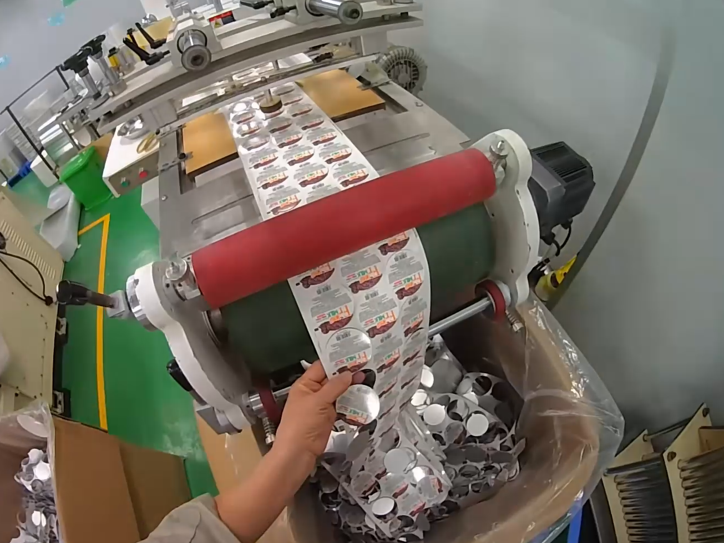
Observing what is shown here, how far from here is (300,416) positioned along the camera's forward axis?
339mm

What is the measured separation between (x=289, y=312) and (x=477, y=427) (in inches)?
24.03

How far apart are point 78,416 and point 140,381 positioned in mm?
450

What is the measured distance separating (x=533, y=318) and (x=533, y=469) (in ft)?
1.19

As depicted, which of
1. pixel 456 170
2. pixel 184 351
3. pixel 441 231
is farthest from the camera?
pixel 441 231

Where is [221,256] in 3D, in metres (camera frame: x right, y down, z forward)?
(-0.145, -0.017, 0.336)

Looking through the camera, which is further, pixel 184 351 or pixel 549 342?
pixel 549 342

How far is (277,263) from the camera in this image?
1.167ft

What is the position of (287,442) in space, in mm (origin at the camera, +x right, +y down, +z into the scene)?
(-74, 180, 322)

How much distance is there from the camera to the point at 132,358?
1.52 m

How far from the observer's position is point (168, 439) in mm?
1239

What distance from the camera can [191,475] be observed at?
1.10 meters

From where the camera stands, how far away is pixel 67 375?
1383mm

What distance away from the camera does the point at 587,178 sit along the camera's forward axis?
536 millimetres

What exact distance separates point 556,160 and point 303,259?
50.2cm

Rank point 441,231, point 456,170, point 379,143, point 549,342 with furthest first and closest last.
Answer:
point 549,342
point 379,143
point 441,231
point 456,170

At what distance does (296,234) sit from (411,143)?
272mm

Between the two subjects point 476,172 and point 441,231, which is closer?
point 476,172

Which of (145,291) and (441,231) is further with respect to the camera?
(441,231)

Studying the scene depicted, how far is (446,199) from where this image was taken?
1.247 ft

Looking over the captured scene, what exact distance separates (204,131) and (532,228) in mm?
622

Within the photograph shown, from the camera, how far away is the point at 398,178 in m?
0.37

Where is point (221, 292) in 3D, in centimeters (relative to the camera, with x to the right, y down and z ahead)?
(-15.1, 2.2, 34.6)
